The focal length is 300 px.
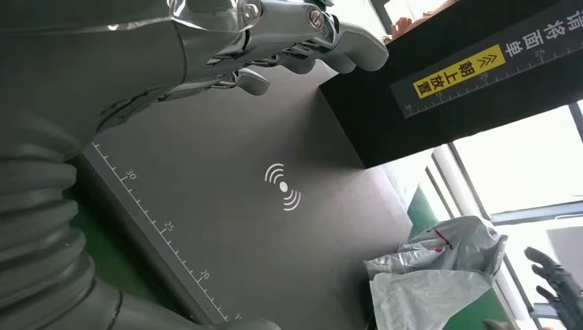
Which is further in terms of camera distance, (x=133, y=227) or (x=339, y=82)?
(x=339, y=82)

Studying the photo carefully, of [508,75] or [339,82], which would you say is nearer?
[508,75]

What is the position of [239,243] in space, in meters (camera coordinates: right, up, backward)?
(-0.045, -0.064, -0.249)

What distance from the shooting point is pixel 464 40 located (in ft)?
0.945

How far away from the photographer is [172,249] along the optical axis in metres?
0.207

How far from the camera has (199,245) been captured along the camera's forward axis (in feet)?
0.729

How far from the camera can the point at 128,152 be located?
0.673ft

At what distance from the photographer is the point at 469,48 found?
0.289 meters

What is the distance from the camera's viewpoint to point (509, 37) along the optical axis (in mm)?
268

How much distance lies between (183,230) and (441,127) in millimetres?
292

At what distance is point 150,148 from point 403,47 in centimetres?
27.6

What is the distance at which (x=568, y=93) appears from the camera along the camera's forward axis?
0.263 metres

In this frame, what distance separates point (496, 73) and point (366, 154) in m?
0.175

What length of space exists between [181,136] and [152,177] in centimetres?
4.5

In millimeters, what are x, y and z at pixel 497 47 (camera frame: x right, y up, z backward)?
(192, 114, -276)

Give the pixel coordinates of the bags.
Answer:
[441, 267]

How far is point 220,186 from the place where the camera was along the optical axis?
0.253 meters
